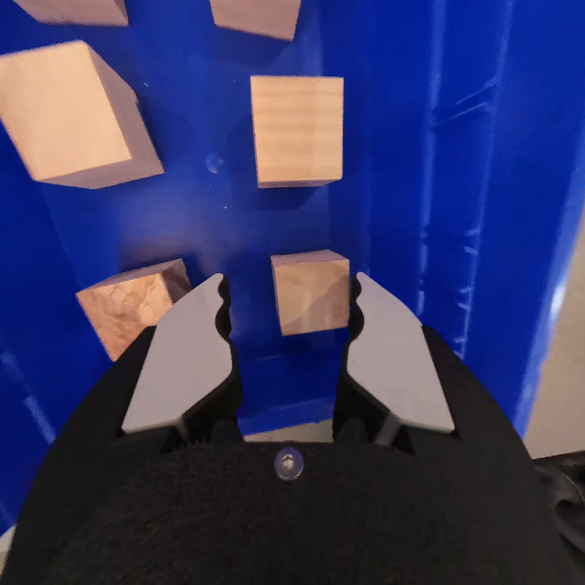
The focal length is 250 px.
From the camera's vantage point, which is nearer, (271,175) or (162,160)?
(271,175)

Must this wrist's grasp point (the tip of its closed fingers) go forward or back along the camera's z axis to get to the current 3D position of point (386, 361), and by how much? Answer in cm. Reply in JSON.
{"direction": "back", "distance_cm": 6.8}

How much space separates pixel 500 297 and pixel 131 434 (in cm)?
12.2

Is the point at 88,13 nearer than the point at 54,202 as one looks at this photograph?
Yes

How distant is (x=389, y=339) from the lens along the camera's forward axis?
3.30 inches

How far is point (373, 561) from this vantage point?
38mm

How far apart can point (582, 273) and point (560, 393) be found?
126mm

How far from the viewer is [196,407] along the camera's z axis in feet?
0.206

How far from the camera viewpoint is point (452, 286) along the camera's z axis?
10.7cm

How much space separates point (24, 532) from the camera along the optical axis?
0.143ft

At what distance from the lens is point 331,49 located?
131 mm

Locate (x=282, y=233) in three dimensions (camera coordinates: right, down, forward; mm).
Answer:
(-6, -37, 156)

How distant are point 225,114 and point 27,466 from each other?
0.193 metres

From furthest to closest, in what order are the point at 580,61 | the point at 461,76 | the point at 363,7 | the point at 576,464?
1. the point at 576,464
2. the point at 363,7
3. the point at 461,76
4. the point at 580,61

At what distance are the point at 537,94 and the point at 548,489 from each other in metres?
0.494

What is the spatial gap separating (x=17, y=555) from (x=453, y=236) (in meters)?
0.146

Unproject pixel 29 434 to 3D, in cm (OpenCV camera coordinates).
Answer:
(-11.9, 6.4, 11.1)

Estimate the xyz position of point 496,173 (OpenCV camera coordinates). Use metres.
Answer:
(0.069, -0.040, 0.083)

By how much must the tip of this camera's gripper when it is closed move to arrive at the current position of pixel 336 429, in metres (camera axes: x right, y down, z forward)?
(0.029, 0.096, 0.013)

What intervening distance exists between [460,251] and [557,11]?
0.067 metres

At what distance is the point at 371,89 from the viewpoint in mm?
136

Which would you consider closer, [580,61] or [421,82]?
[580,61]

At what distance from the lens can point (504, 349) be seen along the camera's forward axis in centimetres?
9.1

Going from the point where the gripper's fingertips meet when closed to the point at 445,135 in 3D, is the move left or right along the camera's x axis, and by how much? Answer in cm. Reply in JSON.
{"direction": "right", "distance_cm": 6.2}

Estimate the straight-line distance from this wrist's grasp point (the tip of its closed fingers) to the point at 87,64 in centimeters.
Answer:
11.7

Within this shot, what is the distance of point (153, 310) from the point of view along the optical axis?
0.394ft

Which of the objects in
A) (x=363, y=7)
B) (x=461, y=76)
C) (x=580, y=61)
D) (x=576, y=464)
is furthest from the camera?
(x=576, y=464)
